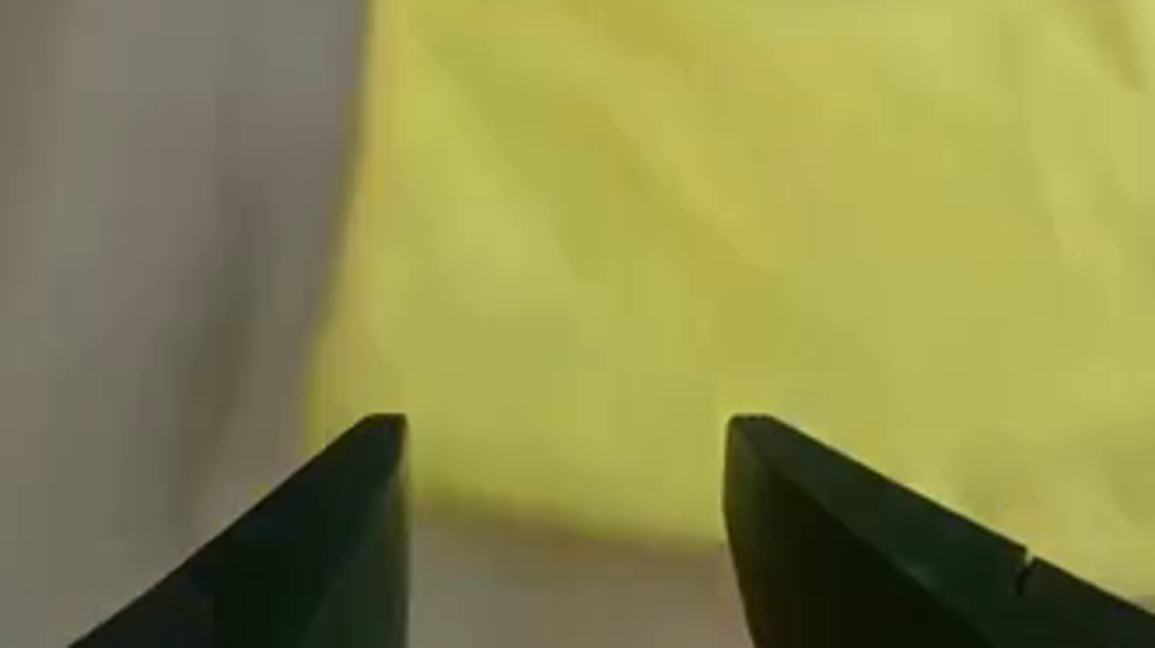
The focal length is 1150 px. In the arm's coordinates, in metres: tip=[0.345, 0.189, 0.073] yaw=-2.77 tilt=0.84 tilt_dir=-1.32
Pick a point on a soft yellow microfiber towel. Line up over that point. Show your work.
Soft yellow microfiber towel: at (957, 131)
Spot straight below the gripper: (483, 618)
Gap right in the image: about 0.103 m
Gap up in the image: about 0.105 m
Image right, in the arm's axes = (cos(yaw), sin(yaw)) = (cos(-2.77), sin(-2.77)) = (-0.932, -0.363)
Image up, in the arm's axes = (-sin(yaw), cos(yaw)) = (0.363, -0.932)
Move = gap right * image right + gap up * image up = 0.103 * (-0.932, -0.363) + 0.105 * (0.363, -0.932) = (-0.058, -0.135) m
Goal = tip + move = (0.345, 0.189) + (-0.058, -0.135) = (0.287, 0.054) m
Distance to move = sqrt((-0.058)^2 + (-0.135)^2) = 0.147 m
Lined up already (within 0.02 m)? 0.147 >= 0.02, so no
